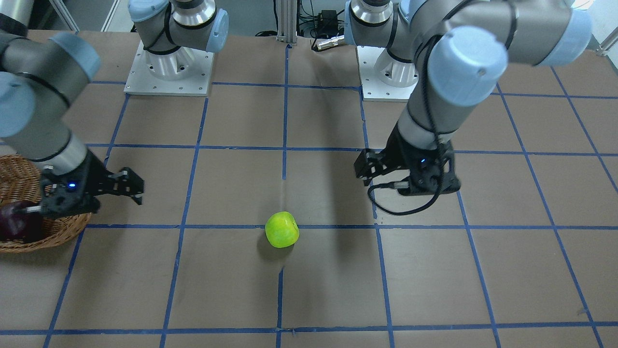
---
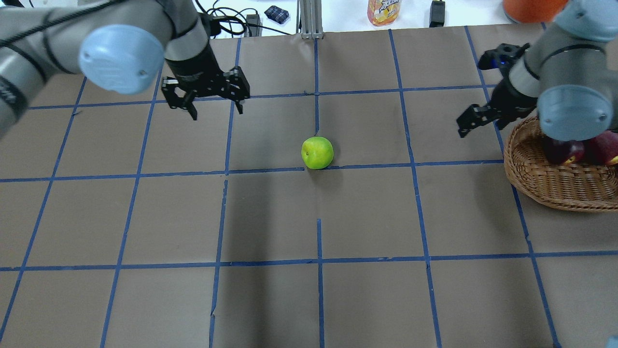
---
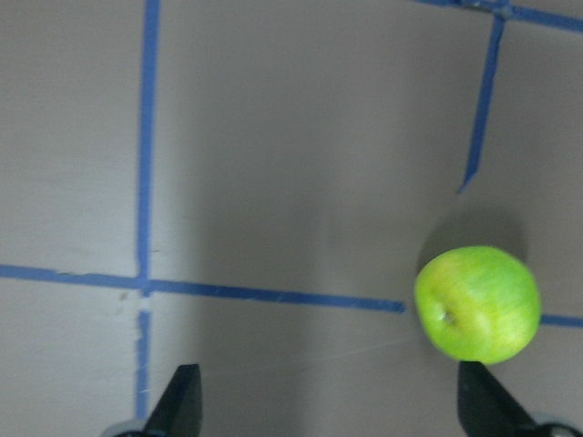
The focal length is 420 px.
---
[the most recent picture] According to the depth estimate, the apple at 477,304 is 28.7 cm from the camera.
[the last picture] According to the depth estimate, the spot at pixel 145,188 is 30.9 cm from the camera.
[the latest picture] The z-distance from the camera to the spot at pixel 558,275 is 35.1 cm.
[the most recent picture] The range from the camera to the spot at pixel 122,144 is 30.2 cm.
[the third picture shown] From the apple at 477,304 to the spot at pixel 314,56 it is 20.7 cm.
